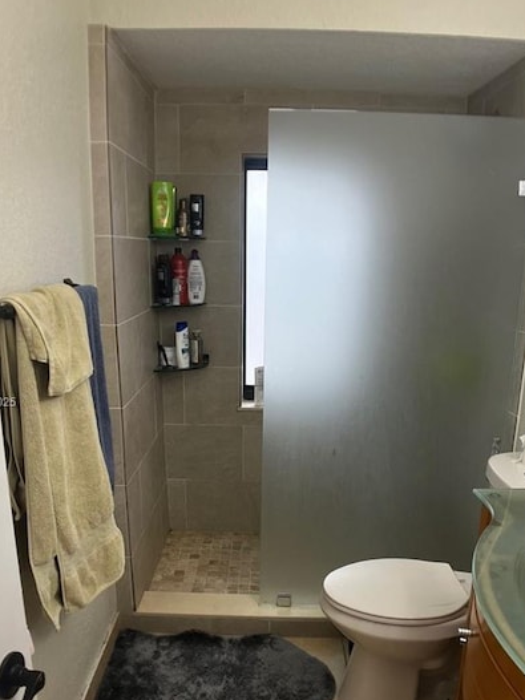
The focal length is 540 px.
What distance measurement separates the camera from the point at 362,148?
1.91 meters

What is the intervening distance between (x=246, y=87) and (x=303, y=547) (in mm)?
1991

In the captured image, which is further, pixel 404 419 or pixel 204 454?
pixel 204 454

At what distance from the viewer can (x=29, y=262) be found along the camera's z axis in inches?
53.4

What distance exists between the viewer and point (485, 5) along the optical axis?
5.87 ft

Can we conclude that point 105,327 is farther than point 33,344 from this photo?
Yes

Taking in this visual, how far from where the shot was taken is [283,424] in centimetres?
206

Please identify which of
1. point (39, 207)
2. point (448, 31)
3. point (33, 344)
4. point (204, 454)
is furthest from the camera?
point (204, 454)

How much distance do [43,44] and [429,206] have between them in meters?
1.27

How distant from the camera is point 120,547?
4.78 ft

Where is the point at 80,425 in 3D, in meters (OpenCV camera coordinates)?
(-0.45, 0.19, 1.32)

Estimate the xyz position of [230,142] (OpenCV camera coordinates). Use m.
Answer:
(-0.14, -0.93, 2.56)

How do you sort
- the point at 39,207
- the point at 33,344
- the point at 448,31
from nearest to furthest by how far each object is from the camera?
1. the point at 33,344
2. the point at 39,207
3. the point at 448,31

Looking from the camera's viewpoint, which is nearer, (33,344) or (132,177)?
(33,344)

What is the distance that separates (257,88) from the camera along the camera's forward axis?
2.50m

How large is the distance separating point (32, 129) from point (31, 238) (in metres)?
0.27

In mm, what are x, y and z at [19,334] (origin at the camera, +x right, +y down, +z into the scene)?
(-503, -28, 1133)

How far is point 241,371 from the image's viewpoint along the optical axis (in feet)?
8.96

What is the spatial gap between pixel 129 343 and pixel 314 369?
2.35ft

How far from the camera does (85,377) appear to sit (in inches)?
51.7

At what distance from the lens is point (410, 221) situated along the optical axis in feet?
6.40

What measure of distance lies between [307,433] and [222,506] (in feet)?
3.28

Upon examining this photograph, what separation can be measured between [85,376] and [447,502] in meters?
1.51
